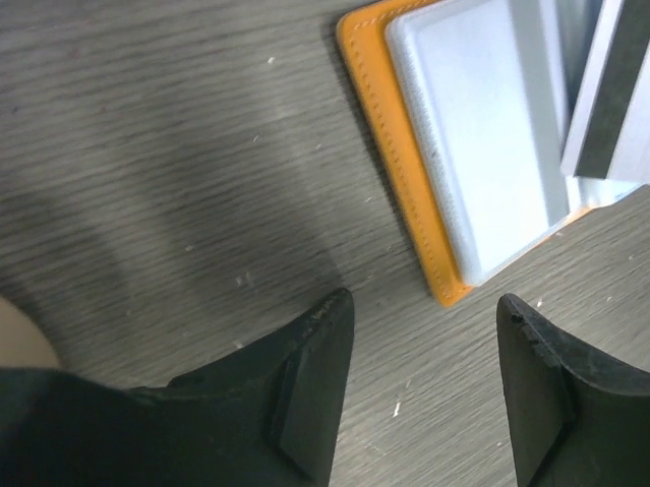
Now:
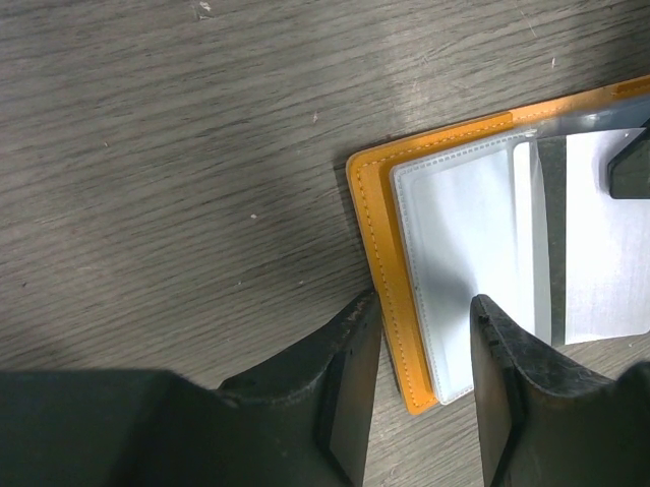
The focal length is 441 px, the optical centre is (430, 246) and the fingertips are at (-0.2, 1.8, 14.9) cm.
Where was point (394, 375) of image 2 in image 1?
[418, 264]
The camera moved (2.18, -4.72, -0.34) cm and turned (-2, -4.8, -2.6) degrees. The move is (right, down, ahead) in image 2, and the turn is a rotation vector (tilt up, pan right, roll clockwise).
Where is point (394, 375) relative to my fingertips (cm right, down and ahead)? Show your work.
In image 1: (418, 264)
Lens distortion: small
With the camera's turn undone = (418, 264) rotated by (2, 4.8, 2.6) degrees = (455, 249)
Disparity in y = 249 - 375 = -126 px
Pixels from centre = 249 - 246 = 3 px
Depth = (focal length * move down - pixels from centre * move ahead) / disparity = (441 * (-4.72) - 3 * (-0.34)) / (-126) = (-2081.52 - (-1.02)) / (-126) = -2080.5 / (-126) = 16.5 cm
Right of the camera = (x - centre x) * depth / focal length = (394 - 430) * 16.5 / 441 = -1.3 cm
Down from the camera = (y - centre y) * depth / focal length = (375 - 246) * 16.5 / 441 = 4.8 cm
Offset = (right, down, depth) - fingertips = (-1.3, 4.8, 16.5) - (-0.2, 1.8, 14.9) = (-1.1, 3.0, 1.6) cm
Between the fingers? no
